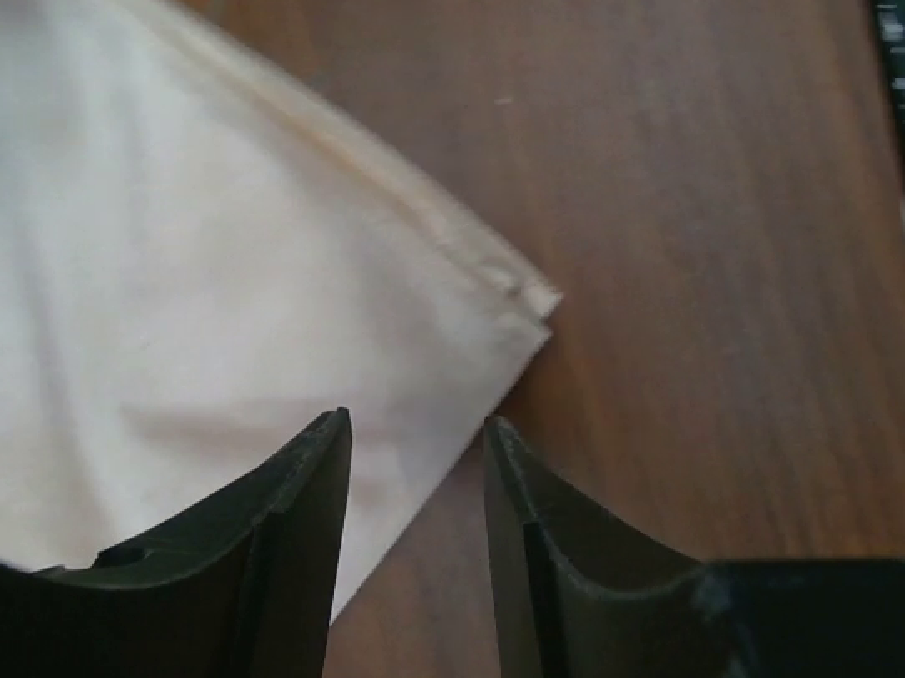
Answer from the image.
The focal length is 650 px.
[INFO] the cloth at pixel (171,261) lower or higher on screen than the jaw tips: higher
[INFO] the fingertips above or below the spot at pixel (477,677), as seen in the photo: above
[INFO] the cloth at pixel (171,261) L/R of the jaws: left
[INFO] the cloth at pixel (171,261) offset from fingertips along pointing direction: 6.2 centimetres
